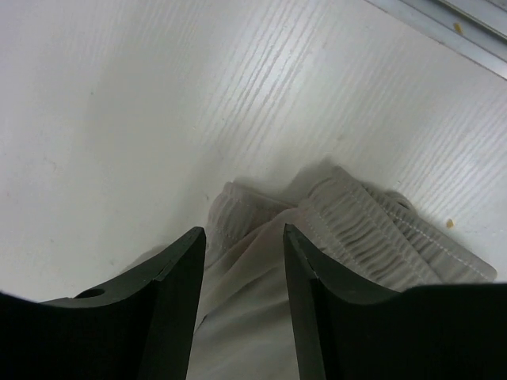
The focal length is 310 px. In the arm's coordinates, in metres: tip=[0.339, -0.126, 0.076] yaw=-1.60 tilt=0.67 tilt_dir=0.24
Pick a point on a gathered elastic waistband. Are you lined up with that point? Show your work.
Gathered elastic waistband: pixel (356, 226)
Spot straight below the gripper: (260, 209)
Error right in the picture ≈ 0.054 m
Error up in the picture ≈ -0.004 m
Picture right, in the arm's axes = (cos(yaw), sin(yaw)) = (cos(-1.60), sin(-1.60)) = (-0.029, -1.000)
Picture up, in the arm's axes = (-sin(yaw), cos(yaw)) = (1.000, -0.029)
Move = error right × picture right + error up × picture up = 0.054 × (-0.029, -1.000) + (-0.004) × (1.000, -0.029) = (-0.006, -0.054) m
Goal = tip + move = (0.339, -0.126) + (-0.006, -0.054) = (0.333, -0.180) m
Distance to move = √((-0.006)² + (-0.054)²) = 0.054 m
Lined up (within 0.02 m)? 0.054 ≥ 0.02, so no
